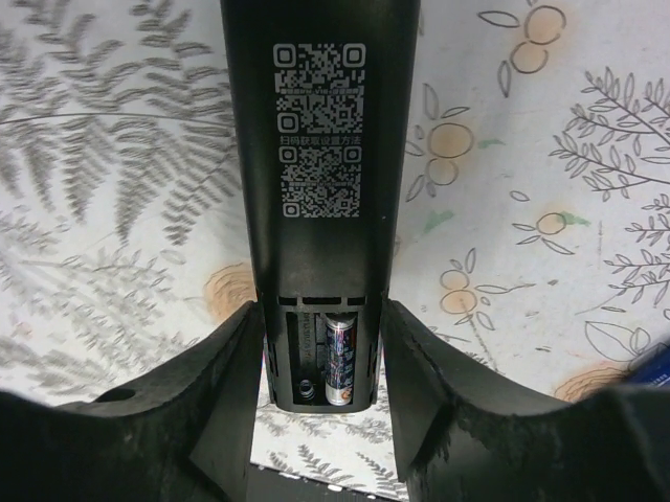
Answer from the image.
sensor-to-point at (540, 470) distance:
47 millimeters.
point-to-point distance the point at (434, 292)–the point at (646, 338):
77 millimeters.
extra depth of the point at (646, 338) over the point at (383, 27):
75 millimeters.
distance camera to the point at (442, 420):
73 millimeters.
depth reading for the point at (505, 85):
125 millimeters.
